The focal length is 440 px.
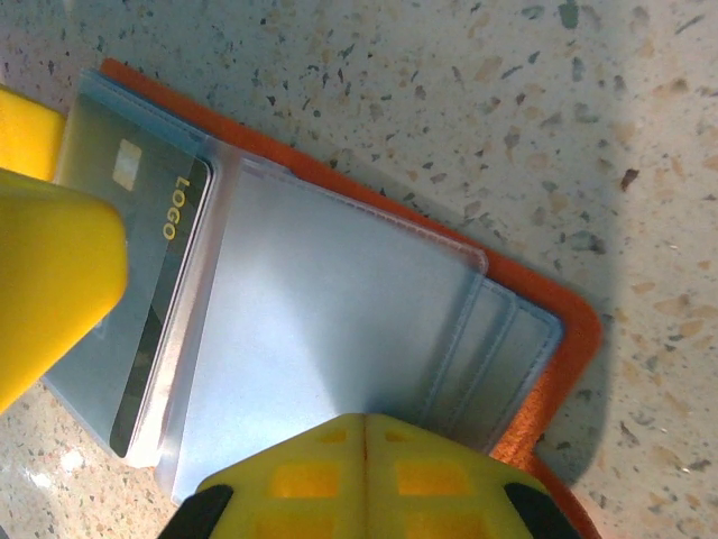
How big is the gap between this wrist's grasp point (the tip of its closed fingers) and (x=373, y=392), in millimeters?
10

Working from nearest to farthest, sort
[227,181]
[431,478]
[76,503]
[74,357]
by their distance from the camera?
[431,478]
[227,181]
[74,357]
[76,503]

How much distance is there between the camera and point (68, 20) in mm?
136

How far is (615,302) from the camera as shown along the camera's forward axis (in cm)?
7.4

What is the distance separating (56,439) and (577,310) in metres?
0.185

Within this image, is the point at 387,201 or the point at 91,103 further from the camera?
the point at 91,103

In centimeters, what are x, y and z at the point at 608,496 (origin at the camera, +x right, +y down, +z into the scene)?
(4.4, 4.0, 7.7)

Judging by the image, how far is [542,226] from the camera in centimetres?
7.8

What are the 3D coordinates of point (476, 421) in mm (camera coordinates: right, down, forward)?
(22, 28, 84)

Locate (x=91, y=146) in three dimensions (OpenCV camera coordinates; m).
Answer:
(-0.074, -0.035, 0.119)

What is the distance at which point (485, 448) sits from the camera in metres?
0.083

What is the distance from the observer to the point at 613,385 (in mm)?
75

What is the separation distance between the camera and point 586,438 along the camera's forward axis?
0.078 m

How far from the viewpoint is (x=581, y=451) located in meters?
0.079

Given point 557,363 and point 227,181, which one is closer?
point 557,363

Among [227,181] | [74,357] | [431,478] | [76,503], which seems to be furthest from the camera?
[76,503]

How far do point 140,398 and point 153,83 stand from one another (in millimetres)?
85

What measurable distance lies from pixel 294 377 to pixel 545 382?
0.053 m

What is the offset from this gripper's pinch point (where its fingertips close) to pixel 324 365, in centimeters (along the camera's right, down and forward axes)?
(-0.9, -1.5, 0.3)

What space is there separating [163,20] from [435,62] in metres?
0.080

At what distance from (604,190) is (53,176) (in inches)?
5.94

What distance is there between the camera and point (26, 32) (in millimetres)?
148

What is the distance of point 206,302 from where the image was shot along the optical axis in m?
0.108

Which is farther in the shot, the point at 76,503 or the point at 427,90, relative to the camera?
the point at 76,503

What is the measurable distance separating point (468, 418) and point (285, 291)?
0.152 ft

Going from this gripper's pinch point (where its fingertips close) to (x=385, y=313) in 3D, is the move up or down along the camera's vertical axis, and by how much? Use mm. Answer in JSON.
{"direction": "up", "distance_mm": 27}

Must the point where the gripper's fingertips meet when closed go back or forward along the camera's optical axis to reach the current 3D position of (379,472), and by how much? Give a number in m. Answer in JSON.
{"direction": "back", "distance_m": 0.026}
